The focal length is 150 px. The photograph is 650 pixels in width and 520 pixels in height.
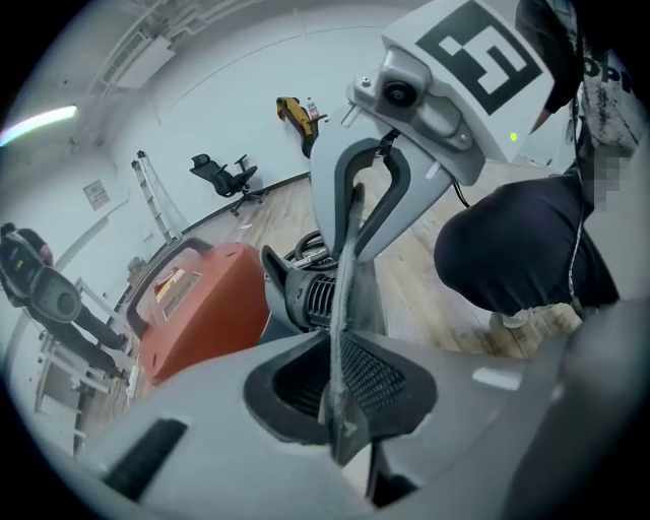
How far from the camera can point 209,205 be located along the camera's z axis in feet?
8.092

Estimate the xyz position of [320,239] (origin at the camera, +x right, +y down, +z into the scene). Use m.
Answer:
(-0.054, -0.110, 0.865)

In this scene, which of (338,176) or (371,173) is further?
(371,173)

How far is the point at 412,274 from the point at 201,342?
652 millimetres

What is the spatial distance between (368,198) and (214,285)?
125.0 cm

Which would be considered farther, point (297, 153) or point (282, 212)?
point (297, 153)

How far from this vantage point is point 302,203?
1.513m

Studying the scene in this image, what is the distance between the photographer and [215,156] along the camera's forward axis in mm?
1930

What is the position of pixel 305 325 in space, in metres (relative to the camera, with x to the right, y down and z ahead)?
(-0.024, 0.065, 0.140)

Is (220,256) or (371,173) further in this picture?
(371,173)

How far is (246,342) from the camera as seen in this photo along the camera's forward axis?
0.399 ft

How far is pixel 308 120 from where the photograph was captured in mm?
1450

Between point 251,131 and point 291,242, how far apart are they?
2216 millimetres

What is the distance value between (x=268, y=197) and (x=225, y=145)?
1201 millimetres

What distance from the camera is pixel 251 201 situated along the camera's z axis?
91.53 inches

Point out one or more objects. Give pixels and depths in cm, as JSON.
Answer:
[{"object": "grey dust bag", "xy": [343, 304], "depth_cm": 12.4}]

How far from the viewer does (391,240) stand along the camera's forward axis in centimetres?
10.8

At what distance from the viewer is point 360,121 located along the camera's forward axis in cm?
7.9
